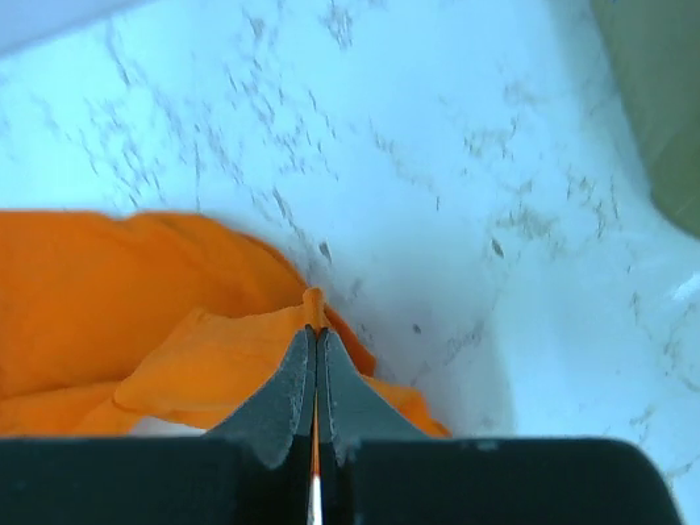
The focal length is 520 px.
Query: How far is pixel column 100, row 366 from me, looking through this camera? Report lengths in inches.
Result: 16.5
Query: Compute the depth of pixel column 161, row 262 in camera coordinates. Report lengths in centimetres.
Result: 42.5
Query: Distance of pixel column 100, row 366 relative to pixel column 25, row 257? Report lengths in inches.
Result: 5.8
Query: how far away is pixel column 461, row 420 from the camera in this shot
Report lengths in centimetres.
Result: 34.3
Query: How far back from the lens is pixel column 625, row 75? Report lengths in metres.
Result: 0.336
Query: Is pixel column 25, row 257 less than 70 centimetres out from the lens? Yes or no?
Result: yes
